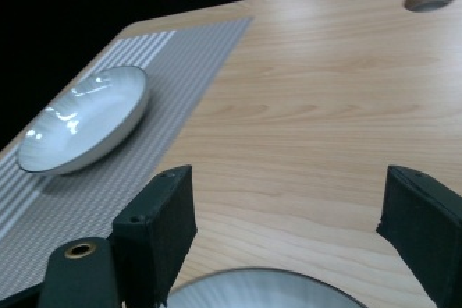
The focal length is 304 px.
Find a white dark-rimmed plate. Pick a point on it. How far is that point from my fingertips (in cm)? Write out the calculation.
Where the fingertips would meet: at (287, 184), depth ~ 11.2 cm
White dark-rimmed plate: at (85, 117), depth ~ 41.7 cm
Ahead = object depth - fingertip depth = 41.7 - 11.2 = 30.5 cm
Right of the fingertips ~ -25.6 cm
Down from the fingertips ~ -7.5 cm
Distance = sqrt(ahead**2 + right**2 + down**2) = sqrt(30.5**2 + (-25.6)**2 + (-7.5)**2) = 40.5 cm
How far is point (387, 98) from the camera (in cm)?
25.2
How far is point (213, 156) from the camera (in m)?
0.282
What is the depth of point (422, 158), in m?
0.208
